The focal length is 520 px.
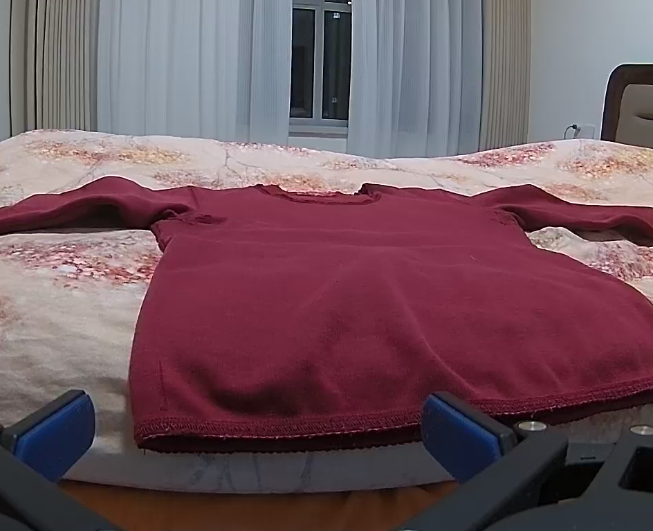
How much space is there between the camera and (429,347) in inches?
11.24

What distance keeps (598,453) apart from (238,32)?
300.0 centimetres

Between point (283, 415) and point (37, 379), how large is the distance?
136 millimetres

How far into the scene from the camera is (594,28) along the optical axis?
2304mm

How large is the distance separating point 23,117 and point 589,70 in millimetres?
3207

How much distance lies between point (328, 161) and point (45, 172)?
0.500 m

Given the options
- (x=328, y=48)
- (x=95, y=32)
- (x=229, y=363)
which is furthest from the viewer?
(x=328, y=48)

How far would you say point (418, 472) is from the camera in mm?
269

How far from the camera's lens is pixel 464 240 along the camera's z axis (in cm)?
52.5

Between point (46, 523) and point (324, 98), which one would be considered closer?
point (46, 523)

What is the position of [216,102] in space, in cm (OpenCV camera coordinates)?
(-61.1, -93.4, 279.3)

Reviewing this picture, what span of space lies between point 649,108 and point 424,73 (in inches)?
58.22

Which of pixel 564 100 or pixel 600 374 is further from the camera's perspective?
pixel 564 100

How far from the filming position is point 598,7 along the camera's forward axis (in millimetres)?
2243

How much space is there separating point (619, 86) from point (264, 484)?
2490 millimetres

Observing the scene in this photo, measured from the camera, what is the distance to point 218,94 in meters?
2.783

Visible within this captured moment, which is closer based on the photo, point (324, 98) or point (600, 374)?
point (600, 374)

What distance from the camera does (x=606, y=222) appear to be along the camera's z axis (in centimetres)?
62.7

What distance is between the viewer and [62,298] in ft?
0.954

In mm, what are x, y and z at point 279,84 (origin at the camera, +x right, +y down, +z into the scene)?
(-252, -1044, 2842)

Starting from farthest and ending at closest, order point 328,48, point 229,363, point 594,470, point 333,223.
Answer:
1. point 328,48
2. point 333,223
3. point 229,363
4. point 594,470

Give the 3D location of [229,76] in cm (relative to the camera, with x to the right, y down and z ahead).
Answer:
(-53.4, -108.3, 276.4)

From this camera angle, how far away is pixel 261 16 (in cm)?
270.8
